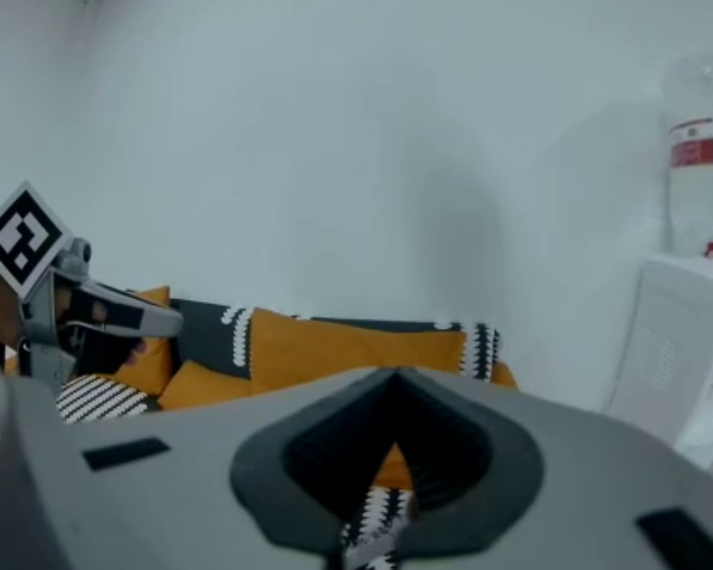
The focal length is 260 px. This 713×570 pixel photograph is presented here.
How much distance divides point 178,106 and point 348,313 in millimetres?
953

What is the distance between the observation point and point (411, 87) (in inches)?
20.43

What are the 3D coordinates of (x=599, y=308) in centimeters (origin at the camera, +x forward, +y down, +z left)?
(54.1, 9.4, -66.4)

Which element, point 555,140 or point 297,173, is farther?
point 297,173

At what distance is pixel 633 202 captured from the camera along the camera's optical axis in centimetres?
42.6

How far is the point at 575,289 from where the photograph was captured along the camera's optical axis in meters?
0.550

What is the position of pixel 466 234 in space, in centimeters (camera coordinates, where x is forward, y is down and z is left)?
(59.9, -12.2, -27.5)

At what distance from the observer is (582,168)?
45.3 cm

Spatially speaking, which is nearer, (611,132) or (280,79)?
(611,132)

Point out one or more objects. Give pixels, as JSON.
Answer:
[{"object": "blanket", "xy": [369, 548]}, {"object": "water bottle", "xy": [705, 164]}]

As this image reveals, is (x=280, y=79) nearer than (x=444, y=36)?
No

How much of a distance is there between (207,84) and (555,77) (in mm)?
1071

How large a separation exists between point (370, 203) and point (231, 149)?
1.598 feet

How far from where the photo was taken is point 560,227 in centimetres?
51.9

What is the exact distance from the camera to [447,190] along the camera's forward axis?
0.579 m

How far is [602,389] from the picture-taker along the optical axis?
60.0 cm

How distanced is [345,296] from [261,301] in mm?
292

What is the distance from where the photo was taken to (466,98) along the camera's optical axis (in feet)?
1.607
